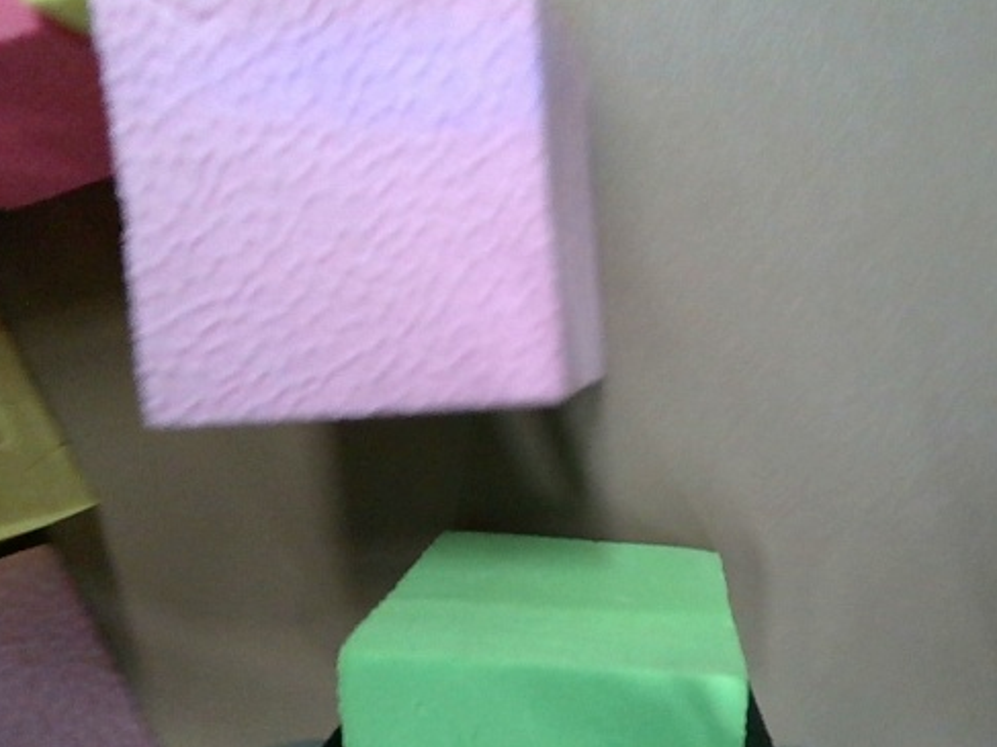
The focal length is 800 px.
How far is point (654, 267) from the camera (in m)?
0.16
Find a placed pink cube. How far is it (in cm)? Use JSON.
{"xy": [27, 101], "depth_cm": 12.3}
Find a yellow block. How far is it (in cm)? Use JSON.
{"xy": [19, 481], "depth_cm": 15.5}
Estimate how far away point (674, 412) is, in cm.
16.6
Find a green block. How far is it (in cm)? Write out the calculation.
Pixel: (547, 690)
Edges: (342, 722), (744, 722)
Span in pixels = 744 - 342 = 402 px
True span: about 5.8 cm
Distance = focal length * true span / span in pixels = 800 * 5.8 / 402 = 11.5 cm
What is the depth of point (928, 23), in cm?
15.3
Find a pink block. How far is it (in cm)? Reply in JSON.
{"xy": [351, 134], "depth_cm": 10.7}
